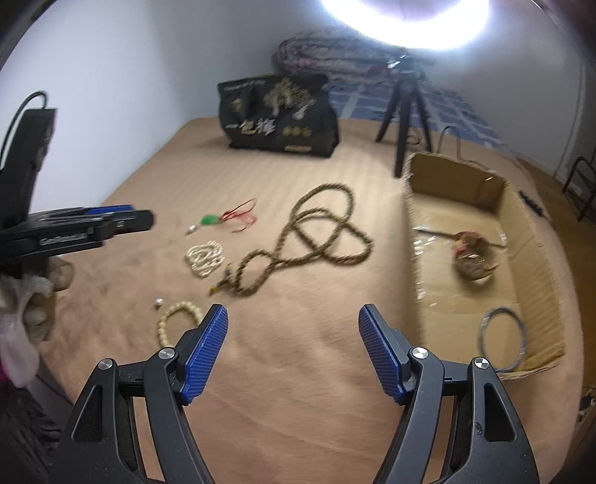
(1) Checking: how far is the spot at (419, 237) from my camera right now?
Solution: around 235 mm
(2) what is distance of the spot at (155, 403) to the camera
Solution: around 47 mm
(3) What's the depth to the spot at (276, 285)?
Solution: around 226 mm
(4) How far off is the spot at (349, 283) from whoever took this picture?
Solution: around 217 mm
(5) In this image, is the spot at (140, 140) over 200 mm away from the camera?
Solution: yes
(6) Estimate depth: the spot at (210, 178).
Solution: around 376 mm
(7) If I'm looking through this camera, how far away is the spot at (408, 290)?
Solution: around 201 mm
